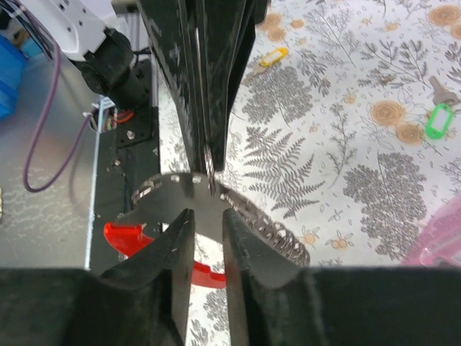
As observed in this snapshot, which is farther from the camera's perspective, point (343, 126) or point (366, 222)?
point (343, 126)

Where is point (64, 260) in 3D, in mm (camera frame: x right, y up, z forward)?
(-261, -138, 470)

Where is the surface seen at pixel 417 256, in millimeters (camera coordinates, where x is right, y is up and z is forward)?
(170, -77, 293)

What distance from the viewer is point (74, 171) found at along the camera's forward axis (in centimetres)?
54.9

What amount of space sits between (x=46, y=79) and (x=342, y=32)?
25.66 inches

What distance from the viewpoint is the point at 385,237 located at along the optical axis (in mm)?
360

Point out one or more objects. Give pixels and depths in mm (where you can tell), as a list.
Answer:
- red curved bar (121, 239)
- keyring (273, 57)
- green-tagged key (438, 119): 399 mm

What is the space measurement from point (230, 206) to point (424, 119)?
1.199 ft

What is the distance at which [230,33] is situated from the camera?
4.33 inches

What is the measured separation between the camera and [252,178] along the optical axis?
442mm

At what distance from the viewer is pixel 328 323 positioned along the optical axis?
0.031m

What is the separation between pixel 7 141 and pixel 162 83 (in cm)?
38.3

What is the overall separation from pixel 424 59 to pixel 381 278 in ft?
1.674

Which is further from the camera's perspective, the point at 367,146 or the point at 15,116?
the point at 15,116

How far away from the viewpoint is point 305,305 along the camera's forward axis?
3.3 centimetres

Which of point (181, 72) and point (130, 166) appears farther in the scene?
point (130, 166)

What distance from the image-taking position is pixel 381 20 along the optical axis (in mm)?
497

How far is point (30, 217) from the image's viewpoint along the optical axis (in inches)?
20.99
